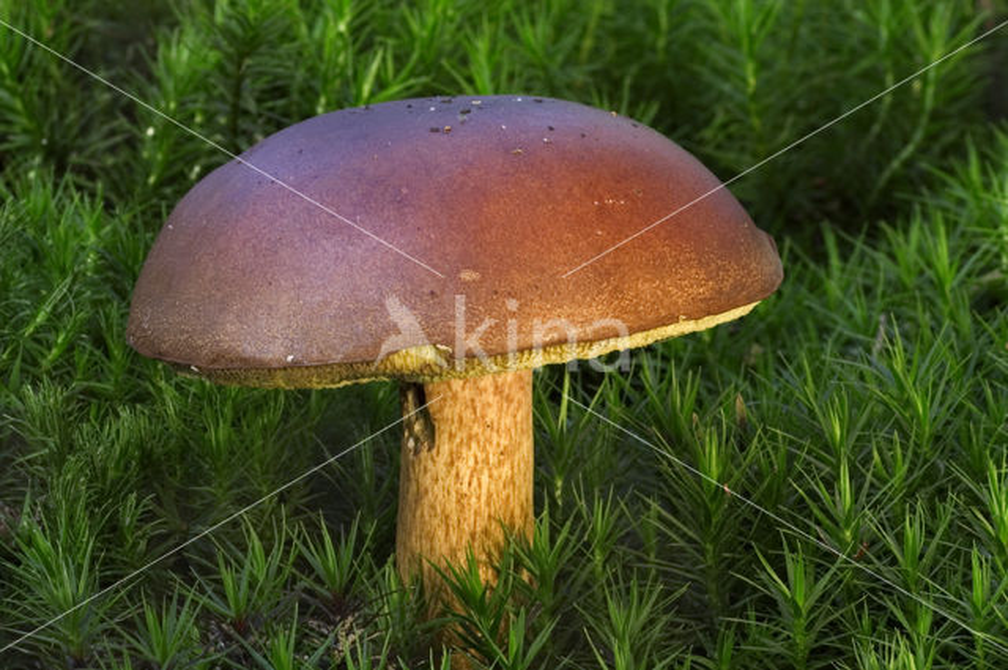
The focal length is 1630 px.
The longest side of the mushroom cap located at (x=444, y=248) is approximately 8.9 centimeters.
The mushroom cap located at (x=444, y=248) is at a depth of 22.4 centimeters.
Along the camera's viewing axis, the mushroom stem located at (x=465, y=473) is 26.6 centimeters out.
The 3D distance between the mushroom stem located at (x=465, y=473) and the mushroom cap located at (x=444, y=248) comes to 5.4 centimeters.
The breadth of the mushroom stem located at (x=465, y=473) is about 2.2 centimeters.
